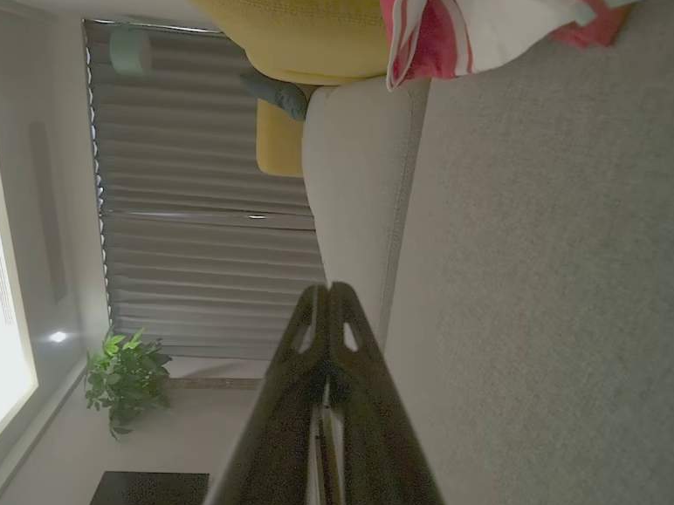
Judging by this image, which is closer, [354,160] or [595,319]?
[595,319]

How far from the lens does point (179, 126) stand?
140.75 inches

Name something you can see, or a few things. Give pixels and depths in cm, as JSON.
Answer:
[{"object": "potted plant", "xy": [125, 377], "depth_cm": 333.5}, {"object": "pleated curtain", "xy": [202, 202], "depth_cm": 380.2}]

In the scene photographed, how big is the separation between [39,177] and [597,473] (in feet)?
13.302

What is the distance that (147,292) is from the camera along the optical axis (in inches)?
158.93

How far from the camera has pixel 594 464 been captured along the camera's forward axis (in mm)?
159

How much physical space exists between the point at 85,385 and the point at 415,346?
420.8 centimetres

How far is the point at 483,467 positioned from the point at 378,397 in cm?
20.0

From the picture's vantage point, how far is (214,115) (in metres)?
3.571

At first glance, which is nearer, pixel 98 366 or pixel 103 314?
pixel 98 366

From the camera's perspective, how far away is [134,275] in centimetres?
397.5

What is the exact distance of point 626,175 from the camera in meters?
0.154

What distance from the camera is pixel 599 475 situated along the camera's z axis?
0.157 meters

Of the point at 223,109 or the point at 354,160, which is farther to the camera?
the point at 223,109

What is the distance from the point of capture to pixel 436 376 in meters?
0.298

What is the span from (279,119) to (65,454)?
2.858m

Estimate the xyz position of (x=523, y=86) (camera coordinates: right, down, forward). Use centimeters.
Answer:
(9.3, -8.3, 21.8)

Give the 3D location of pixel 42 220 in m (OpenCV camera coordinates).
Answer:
(-2.377, -0.262, 3.385)
